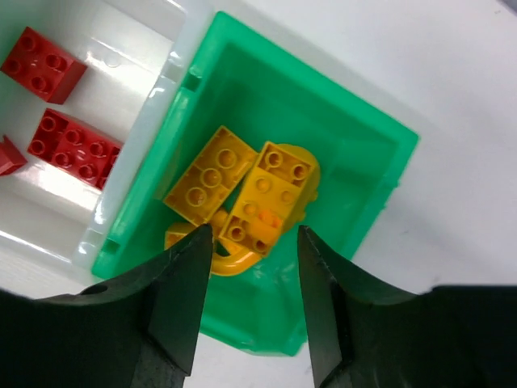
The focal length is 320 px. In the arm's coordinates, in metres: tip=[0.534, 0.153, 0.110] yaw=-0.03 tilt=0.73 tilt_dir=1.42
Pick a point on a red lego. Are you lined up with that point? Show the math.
Red lego: at (36, 64)
Going straight down, the gripper lands at: (249, 214)
Offset right in the picture ~ -0.127 m
Offset up in the picture ~ 0.089 m
Picture right, in the arm's axes = (cos(yaw), sin(yaw)) = (cos(-0.03), sin(-0.03)) = (1.000, -0.030)
Picture up, in the arm's axes = (-sin(yaw), cos(yaw)) = (0.030, 1.000)
Move = offset right * picture right + offset up * picture up = -0.127 * (1.000, -0.030) + 0.089 * (0.030, 1.000) = (-0.124, 0.093) m
New position = tip + move = (0.534, 0.153) + (-0.124, 0.093) = (0.410, 0.246) m
Distance to move = sqrt((-0.124)**2 + 0.093**2) = 0.155 m
Lined up (within 0.02 m)? 0.155 >= 0.02, so no
